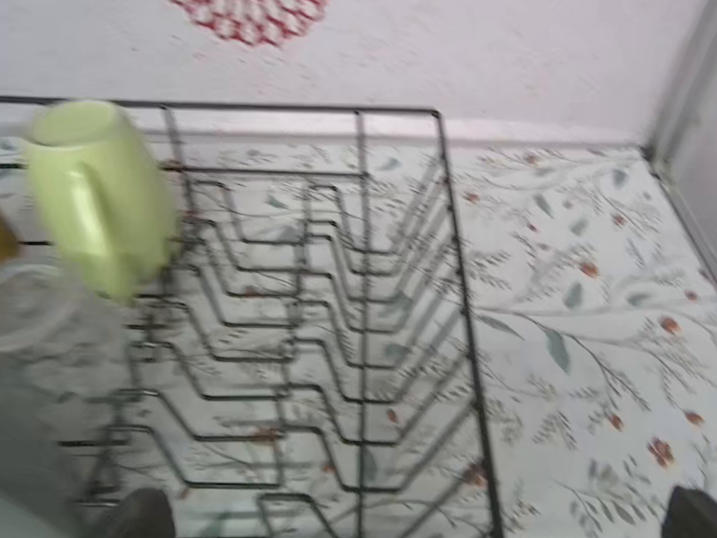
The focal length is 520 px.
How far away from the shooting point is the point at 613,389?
14.22 inches

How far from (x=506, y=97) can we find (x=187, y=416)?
43.3 cm

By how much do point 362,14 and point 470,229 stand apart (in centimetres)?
22.9

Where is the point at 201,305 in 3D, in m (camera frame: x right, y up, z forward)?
(-0.118, -0.024, 0.422)

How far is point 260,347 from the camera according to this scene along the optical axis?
0.396 m

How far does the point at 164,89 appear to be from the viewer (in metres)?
0.570

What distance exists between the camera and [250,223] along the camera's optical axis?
0.479 m

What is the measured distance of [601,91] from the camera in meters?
0.542

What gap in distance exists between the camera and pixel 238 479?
0.338 meters

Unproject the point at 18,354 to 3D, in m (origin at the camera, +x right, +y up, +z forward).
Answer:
(-0.169, -0.039, 0.288)

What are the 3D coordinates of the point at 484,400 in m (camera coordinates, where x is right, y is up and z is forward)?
(0.091, -0.085, 0.363)

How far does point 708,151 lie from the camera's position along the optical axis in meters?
0.503

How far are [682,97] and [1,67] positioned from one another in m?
0.718

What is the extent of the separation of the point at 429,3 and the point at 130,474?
0.443 metres

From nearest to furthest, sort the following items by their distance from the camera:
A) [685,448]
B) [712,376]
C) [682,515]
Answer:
[682,515] → [685,448] → [712,376]

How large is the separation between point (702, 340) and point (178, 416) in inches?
15.36

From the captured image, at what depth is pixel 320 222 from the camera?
0.477 meters

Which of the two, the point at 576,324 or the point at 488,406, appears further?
the point at 576,324

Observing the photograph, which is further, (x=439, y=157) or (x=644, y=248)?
(x=439, y=157)

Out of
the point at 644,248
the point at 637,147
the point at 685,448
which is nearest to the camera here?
the point at 685,448

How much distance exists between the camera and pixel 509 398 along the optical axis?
36.1 centimetres

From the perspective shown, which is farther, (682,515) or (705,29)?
(705,29)

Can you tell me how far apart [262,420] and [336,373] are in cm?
5.7
